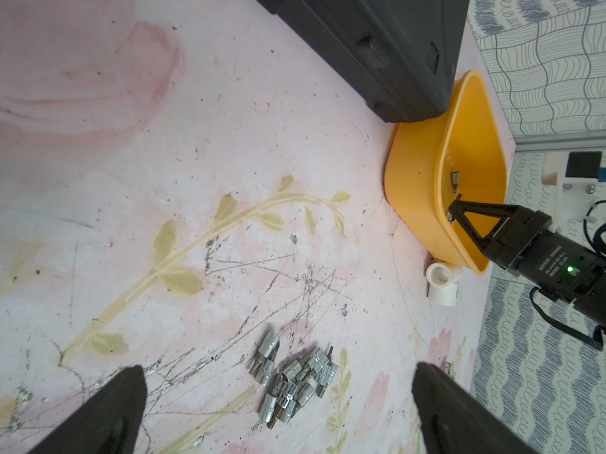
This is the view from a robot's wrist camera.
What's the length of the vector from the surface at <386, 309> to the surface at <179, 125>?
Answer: About 314 millimetres
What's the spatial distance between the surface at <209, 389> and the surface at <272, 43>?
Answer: About 236 millimetres
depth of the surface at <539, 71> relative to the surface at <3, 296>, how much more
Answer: About 456 millimetres
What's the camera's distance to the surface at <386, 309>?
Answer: About 372 millimetres
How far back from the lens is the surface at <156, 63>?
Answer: About 150 millimetres
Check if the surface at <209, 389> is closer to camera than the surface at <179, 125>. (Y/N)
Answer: N
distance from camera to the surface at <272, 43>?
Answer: About 204 millimetres
